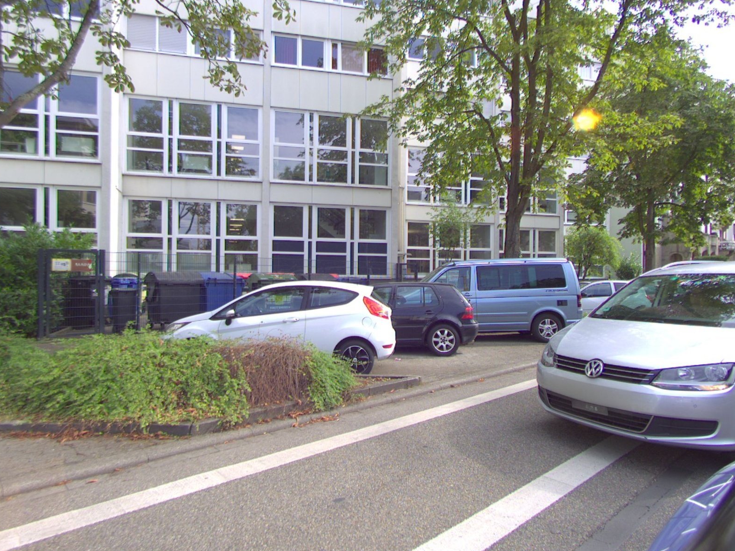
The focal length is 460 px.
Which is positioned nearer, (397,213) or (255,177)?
(255,177)

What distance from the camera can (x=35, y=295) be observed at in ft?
30.7

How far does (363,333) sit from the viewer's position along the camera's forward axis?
6.95 meters

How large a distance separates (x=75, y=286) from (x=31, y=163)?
586cm

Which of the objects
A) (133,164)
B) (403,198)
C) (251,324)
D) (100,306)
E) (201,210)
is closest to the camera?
(251,324)

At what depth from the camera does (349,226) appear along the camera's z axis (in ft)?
77.9

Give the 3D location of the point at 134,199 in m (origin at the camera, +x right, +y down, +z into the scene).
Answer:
(-9.45, -2.97, 18.00)

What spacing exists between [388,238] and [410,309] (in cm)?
1076

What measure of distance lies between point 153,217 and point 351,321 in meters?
17.9

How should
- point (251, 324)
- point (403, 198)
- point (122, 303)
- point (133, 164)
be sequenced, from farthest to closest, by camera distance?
point (403, 198) → point (133, 164) → point (122, 303) → point (251, 324)

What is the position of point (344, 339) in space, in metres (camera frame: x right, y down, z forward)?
(-0.35, 0.95, 7.15)

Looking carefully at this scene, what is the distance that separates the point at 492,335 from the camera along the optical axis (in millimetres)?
12293

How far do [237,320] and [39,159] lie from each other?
12.1 meters

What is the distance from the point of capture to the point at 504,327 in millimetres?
11308

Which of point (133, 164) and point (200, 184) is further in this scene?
point (133, 164)

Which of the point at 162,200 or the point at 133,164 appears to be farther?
the point at 133,164

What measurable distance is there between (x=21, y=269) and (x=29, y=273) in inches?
8.4

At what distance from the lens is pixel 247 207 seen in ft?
65.3

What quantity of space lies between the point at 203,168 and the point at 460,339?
12924 mm

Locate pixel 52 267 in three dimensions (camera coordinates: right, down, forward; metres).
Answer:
(-6.64, -0.16, 9.24)

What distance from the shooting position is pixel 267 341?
6860mm

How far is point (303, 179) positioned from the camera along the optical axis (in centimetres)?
1864

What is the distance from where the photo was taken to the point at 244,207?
19.9m
